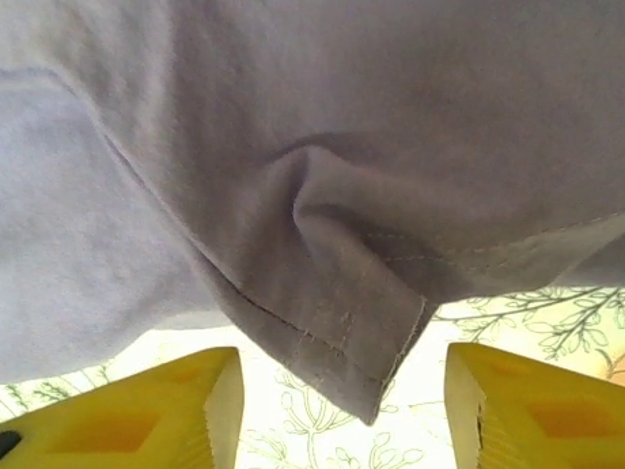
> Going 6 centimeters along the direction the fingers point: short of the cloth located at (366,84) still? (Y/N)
Y
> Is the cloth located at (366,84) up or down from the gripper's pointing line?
up
